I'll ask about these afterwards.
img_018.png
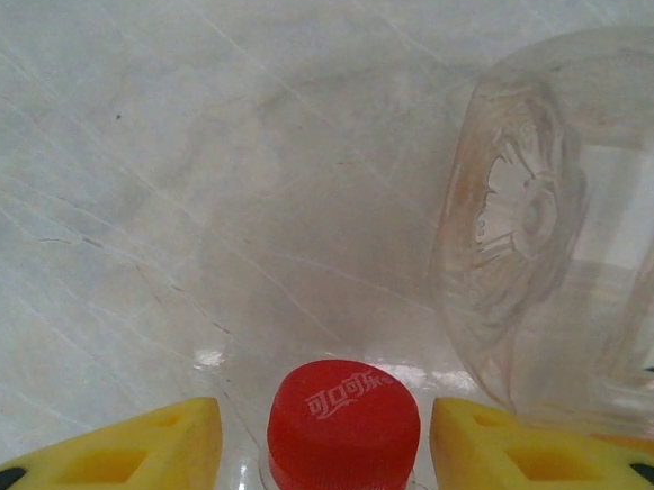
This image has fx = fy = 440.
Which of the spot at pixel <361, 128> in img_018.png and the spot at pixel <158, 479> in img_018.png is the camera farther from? the spot at pixel <361, 128> in img_018.png
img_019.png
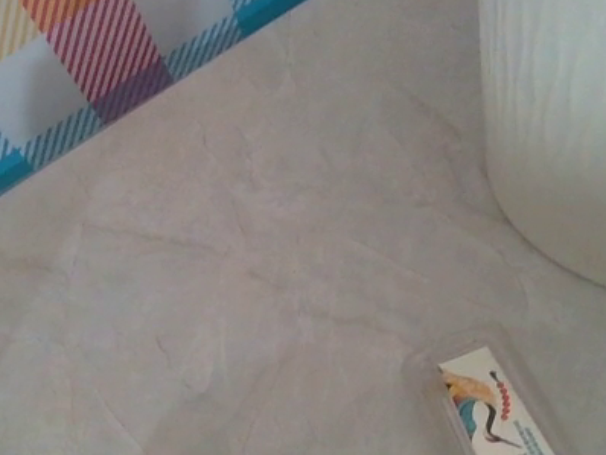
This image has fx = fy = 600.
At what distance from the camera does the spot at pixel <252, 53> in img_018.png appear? 10 centimeters
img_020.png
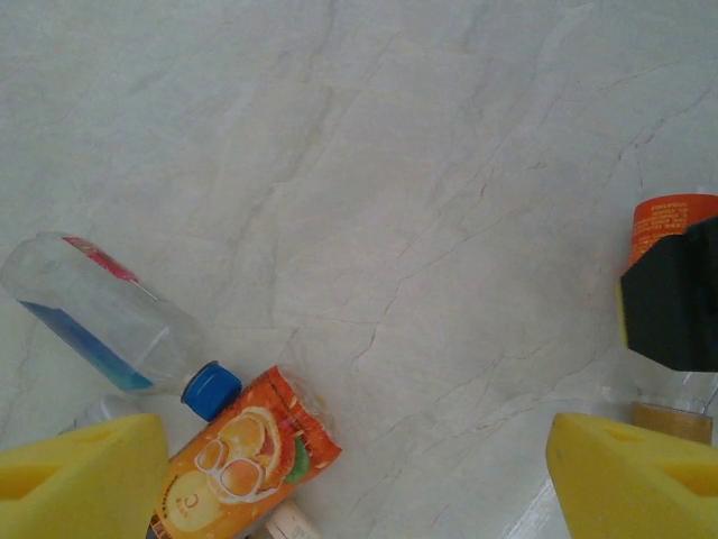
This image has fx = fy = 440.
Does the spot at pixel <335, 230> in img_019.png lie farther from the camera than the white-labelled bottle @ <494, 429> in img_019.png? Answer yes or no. yes
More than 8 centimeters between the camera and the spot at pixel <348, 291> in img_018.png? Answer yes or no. yes
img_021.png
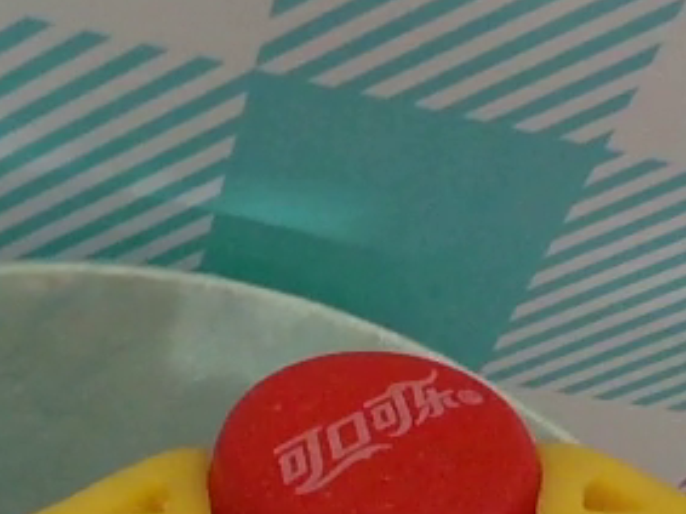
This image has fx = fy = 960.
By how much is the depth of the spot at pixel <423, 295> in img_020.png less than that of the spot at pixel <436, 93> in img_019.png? 17 centimeters
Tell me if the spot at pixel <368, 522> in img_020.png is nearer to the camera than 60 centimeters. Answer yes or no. yes
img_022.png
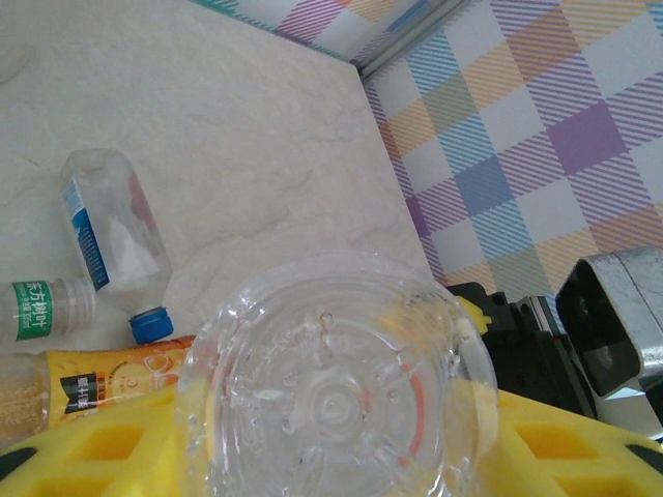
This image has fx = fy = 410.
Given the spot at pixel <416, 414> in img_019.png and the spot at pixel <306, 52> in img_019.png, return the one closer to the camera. the spot at pixel <416, 414> in img_019.png
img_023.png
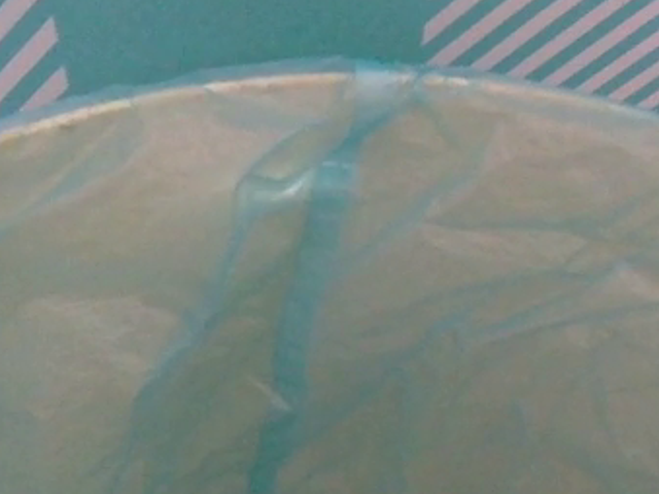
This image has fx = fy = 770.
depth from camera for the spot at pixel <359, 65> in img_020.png 37 centimeters
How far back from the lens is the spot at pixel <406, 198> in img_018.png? 11 centimeters
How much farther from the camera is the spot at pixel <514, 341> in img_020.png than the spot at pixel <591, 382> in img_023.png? 12 centimeters
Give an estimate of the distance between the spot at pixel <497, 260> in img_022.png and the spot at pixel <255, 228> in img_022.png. 48 centimeters
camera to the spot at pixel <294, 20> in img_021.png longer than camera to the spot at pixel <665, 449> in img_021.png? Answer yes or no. no
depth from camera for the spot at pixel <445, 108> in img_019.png 47 centimeters
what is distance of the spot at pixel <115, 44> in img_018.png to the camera 10 centimeters
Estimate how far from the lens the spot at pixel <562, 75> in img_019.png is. 27 centimeters
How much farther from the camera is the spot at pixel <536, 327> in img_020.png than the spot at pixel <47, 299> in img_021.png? 10 centimeters
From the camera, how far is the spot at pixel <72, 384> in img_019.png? 40 centimeters
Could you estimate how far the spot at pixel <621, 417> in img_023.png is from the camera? 18 centimeters
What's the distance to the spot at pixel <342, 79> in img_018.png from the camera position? 10 centimeters
